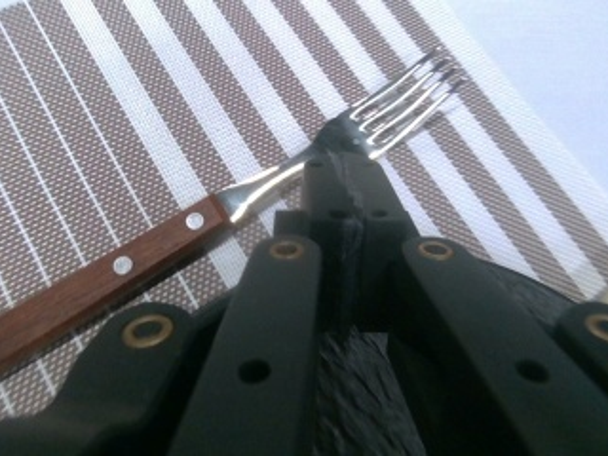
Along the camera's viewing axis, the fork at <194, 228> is 0.136 m out.
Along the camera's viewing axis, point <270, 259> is 0.077 m out.
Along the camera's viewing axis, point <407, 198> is 0.159 m out.
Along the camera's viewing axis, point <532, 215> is 0.163 m out.
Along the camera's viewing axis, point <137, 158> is 0.152 m out.
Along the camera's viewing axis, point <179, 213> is 0.138 m out.
